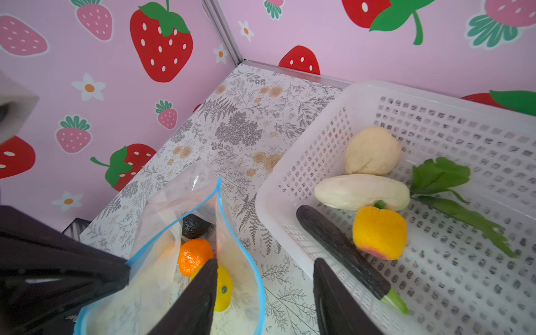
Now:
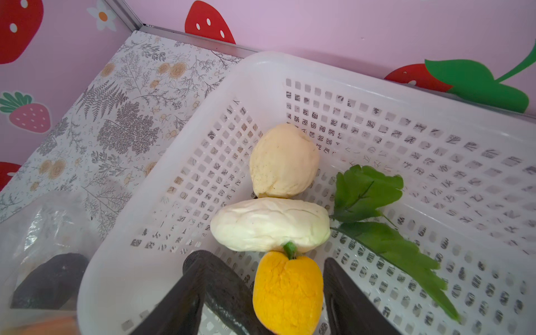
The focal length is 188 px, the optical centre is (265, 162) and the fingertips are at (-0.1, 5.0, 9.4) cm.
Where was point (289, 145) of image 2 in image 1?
[383, 138]
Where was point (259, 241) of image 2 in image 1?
[356, 199]
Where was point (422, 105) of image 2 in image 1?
[492, 114]
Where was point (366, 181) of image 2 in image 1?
[438, 172]
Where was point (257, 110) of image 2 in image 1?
[353, 117]
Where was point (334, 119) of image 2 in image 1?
[415, 124]
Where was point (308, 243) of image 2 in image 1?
[393, 203]
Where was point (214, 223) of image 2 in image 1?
[319, 187]
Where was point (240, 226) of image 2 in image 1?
[342, 188]
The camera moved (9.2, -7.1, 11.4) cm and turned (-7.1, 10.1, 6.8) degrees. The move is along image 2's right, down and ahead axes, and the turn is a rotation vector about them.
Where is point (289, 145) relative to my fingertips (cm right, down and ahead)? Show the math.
In image 1: (383, 138)
Lens distortion: small
Corrected for the turn = (383, 138) rotated by (7.1, -10.1, -6.8) degrees = (339, 106)
Parallax in x = 339 - 289 = 50 px
Pixels from centre = 339 - 265 = 74 px
Depth = (focal length * move right - pixels from centre * move ahead) / parallax = (188 * 9.2 - 74 * 11.4) / 50 = (1729.6 - 843.6) / 50 = 886 / 50 = 17.7 cm
Right of the camera = (x - centre x) * depth / focal length = (289 - 265) * 17.7 / 188 = 2.3 cm
Down from the camera = (y - centre y) * depth / focal length = (145 - 162) * 17.7 / 188 = -1.6 cm
From the fingertips = (right, down, depth) - fingertips = (2.3, -1.6, 17.7) - (-0.1, 5.0, 9.4) = (2.4, -6.6, 8.3) cm
Between the fingers? no
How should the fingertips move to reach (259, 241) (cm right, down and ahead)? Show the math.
In image 1: (356, 199)
Lens distortion: small
Corrected for the turn = (356, 199) rotated by (7.1, -10.1, -6.8) degrees = (319, 165)
Parallax in y = 165 - 241 = -76 px
Pixels from centre = 165 - 162 = 3 px
Depth = (focal length * move down - pixels from centre * move ahead) / parallax = (188 * (-7.1) - 3 * 11.4) / (-76) = (-1334.8 - 34.2) / (-76) = -1369 / (-76) = 18.0 cm
Right of the camera: about -0.6 cm
Down from the camera: about 7.0 cm
From the fingertips = (right, down, depth) - fingertips = (-0.6, 7.0, 18.0) - (-0.1, 5.0, 9.4) = (-0.5, 2.0, 8.6) cm
Between the fingers? no
